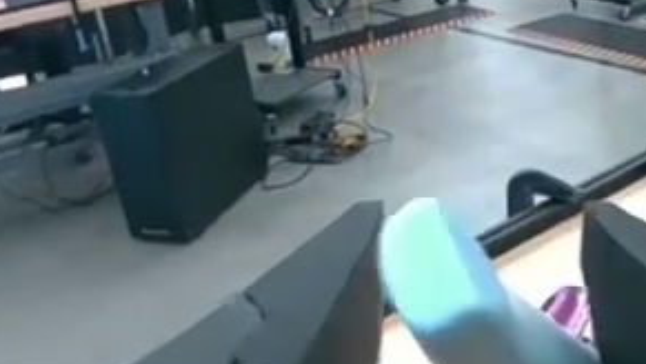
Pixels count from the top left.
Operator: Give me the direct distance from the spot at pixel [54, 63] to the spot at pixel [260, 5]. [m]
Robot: 1.24
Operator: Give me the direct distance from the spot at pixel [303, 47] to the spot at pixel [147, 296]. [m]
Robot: 1.88
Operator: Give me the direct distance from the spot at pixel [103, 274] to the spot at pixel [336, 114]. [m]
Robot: 1.39
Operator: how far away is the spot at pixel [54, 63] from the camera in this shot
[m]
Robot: 2.98
